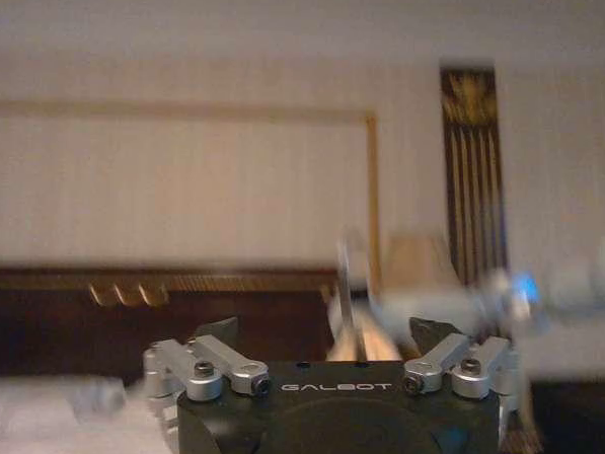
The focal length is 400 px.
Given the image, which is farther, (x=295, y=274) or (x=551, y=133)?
(x=551, y=133)

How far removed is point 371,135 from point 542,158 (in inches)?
39.89

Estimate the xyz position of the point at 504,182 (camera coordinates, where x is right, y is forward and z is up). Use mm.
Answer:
(1144, 2260, 249)

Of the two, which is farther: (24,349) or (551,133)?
(551,133)

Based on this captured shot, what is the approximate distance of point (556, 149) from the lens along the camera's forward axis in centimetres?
231.4

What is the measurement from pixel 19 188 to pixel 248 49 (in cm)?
144.7

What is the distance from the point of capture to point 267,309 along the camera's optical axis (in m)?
1.84

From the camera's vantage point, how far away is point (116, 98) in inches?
86.30

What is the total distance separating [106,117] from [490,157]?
2151mm

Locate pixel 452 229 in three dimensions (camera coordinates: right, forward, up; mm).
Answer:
(827, 2199, -15)

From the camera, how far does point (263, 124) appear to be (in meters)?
2.23

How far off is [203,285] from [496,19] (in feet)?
7.13

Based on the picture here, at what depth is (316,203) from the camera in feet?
7.16

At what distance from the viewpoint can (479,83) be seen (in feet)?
7.56

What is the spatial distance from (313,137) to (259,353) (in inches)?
46.31

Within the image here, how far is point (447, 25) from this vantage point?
2269 mm

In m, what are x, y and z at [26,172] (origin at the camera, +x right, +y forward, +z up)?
(-1.469, 2.121, 0.289)

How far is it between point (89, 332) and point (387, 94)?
6.395 ft

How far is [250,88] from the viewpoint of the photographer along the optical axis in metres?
2.24

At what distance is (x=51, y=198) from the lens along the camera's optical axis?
6.946ft
